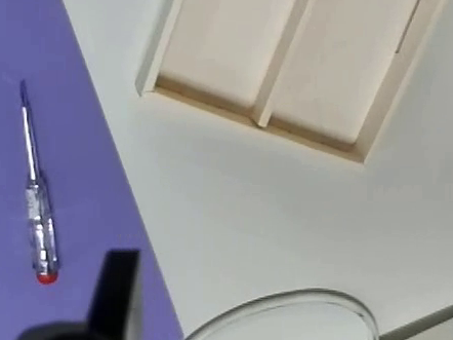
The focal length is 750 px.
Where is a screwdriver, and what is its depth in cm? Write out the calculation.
Location: (36, 186)
Edge pixels: (26, 86), (47, 284)
Size in the image = sqrt((47 - 26)^2 + (284 - 86)^2) = 199 px
True size: about 14.0 cm
Distance = focal length * true size / size in the image = 750 * 14.0 / 199 = 52.8 cm
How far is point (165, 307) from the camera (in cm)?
58.1
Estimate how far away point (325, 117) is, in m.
0.558
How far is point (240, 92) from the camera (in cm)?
53.6
